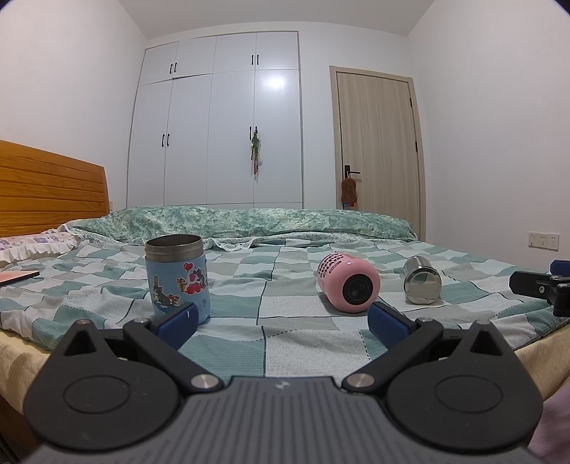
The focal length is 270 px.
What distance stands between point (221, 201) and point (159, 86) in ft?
4.71

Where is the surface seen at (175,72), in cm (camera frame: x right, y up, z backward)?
(-113.1, 170.4, -221.2)

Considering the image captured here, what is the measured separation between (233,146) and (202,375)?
7.970 feet

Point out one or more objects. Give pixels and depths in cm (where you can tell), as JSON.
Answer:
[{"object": "blue cartoon cup", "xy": [176, 280], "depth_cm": 30.0}, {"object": "folded green quilt", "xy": [249, 220], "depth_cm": 121.5}, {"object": "checked bedspread", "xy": [285, 336], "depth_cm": 27.2}, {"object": "steel cup", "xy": [422, 280], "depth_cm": 37.9}, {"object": "wooden headboard", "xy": [50, 188]}, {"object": "pink cup", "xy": [349, 284], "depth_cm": 36.1}]

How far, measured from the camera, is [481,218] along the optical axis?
1.60 metres

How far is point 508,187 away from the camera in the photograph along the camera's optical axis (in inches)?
49.93

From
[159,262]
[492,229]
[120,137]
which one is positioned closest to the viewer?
[159,262]

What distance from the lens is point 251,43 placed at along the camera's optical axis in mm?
2212

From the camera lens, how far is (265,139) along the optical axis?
2.29m

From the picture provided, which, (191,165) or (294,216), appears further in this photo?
(191,165)

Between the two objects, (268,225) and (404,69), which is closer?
(268,225)

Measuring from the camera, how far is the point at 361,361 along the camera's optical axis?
0.22 meters

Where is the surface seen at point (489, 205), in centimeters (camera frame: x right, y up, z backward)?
(147.2, 23.0, -149.2)

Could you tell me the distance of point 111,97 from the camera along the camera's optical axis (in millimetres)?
1803

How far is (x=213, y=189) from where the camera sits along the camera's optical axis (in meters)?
2.31

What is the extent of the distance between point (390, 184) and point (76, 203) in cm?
263.6

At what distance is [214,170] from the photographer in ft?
7.56

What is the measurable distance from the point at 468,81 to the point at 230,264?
219.5 cm
